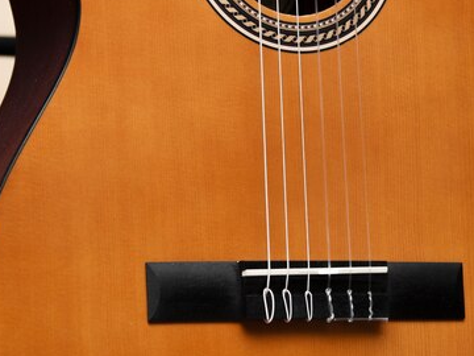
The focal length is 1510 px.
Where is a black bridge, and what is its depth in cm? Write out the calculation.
Location: (304, 290)
Endpoints: (149, 293), (462, 290)
Size in pixels = √((462 - 149)² + (293 - 290)²) = 313 px
True size ≈ 18.3 cm
Depth = focal length × true size / size in pixels = 1510 × 18.3 / 313 = 88.3 cm
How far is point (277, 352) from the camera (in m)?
0.878
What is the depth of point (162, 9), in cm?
90.8
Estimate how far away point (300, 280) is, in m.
0.889
